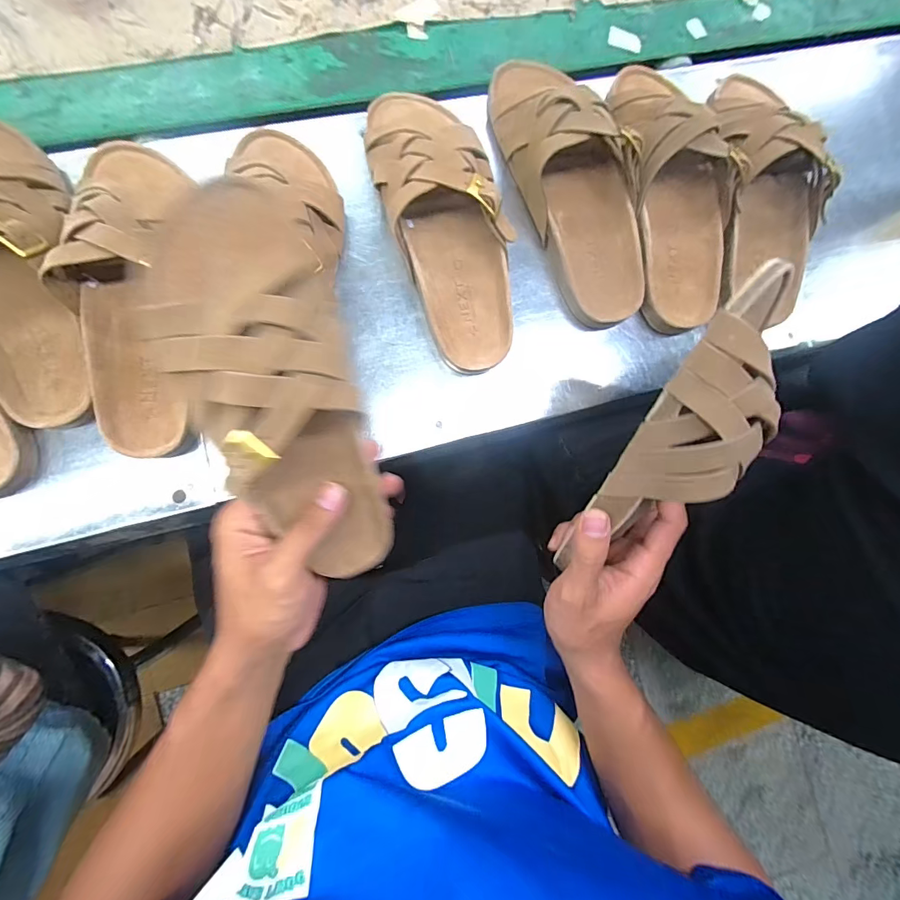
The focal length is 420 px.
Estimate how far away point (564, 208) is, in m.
0.329
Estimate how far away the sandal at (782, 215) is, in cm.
37.8
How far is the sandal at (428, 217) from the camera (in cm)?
34.3
